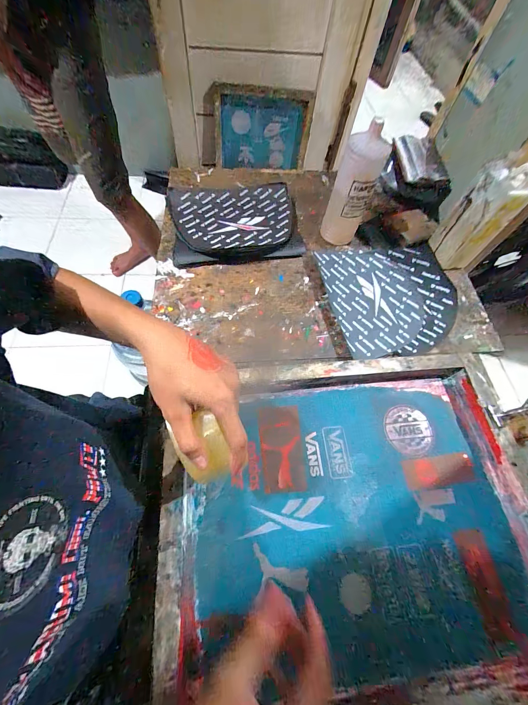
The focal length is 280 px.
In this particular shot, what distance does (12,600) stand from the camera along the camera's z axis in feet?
0.568

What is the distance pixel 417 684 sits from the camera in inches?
12.87

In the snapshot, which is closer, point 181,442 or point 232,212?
point 181,442

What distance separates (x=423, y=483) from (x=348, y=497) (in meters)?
0.127

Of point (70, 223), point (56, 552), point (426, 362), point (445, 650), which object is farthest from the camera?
point (70, 223)

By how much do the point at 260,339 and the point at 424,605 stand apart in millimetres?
460

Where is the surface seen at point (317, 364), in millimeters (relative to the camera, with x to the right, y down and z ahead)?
(93, 21, 479)

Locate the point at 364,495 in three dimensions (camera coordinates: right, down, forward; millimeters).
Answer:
(156, 223, 430)

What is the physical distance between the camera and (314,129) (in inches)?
60.81

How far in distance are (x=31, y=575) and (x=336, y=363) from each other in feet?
1.414

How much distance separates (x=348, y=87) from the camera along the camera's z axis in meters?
1.269

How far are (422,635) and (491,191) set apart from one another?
72.4 centimetres

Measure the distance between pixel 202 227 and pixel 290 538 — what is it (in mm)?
620

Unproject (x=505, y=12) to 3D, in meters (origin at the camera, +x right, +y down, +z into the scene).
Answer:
(0.481, -0.677, 0.551)

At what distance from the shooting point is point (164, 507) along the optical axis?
371 mm

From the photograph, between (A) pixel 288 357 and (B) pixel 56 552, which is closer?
(B) pixel 56 552

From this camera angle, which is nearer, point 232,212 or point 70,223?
point 232,212

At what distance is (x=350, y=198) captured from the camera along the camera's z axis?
565 millimetres

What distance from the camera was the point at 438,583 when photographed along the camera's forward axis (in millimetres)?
379

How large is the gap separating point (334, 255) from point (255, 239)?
18.8 cm

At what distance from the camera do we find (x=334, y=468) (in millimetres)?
442

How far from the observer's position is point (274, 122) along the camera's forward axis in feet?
4.403

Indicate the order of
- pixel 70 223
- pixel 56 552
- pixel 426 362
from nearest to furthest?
pixel 56 552
pixel 426 362
pixel 70 223
